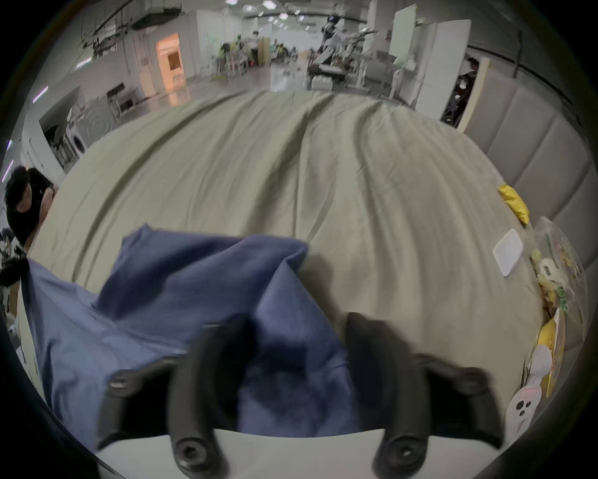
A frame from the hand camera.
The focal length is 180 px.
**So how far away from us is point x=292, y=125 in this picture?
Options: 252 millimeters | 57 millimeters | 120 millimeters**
252 millimeters

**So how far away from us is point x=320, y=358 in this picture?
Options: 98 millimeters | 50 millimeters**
98 millimeters

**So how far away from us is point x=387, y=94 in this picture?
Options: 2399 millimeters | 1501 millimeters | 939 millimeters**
2399 millimeters

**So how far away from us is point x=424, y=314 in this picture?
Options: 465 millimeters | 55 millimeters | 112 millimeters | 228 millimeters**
112 millimeters

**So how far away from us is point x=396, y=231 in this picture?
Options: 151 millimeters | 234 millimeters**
151 millimeters

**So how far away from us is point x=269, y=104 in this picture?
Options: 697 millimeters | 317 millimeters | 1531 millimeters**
317 millimeters

